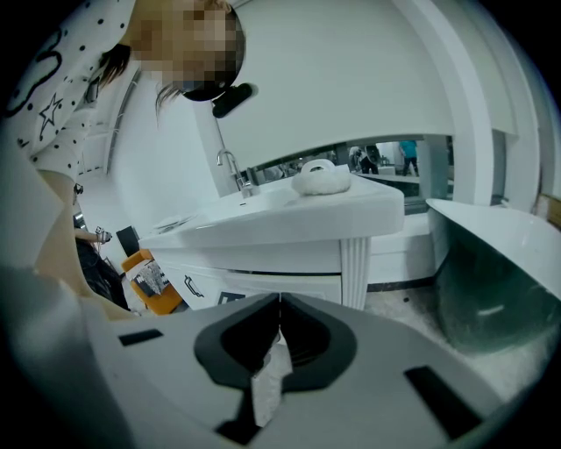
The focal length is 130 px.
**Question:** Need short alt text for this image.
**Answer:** Gripper's view of a white counter with a chrome tap and a person leaning in.

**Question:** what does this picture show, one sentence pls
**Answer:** A fisheye gripper-camera view of a white counter with a chrome tap and a white item on it, with a person leaning in at the upper left.

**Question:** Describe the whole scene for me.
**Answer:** A wide fisheye view of a bright, mostly white room, with a white counter that has a chrome tap and a soft-looking white item on top. A person with a blurred face leans in at the upper left, wearing a white top with dark stars and dots. There's an orange object on the left in the background, a green-and-white curved shape on the right, and the gripper fills the bottom.

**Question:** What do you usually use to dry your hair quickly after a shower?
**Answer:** A hair dryer

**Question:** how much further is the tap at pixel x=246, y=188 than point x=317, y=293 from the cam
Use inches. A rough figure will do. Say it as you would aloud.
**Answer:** sixteen inches

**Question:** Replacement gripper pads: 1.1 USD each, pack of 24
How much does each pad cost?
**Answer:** 1.1 USD

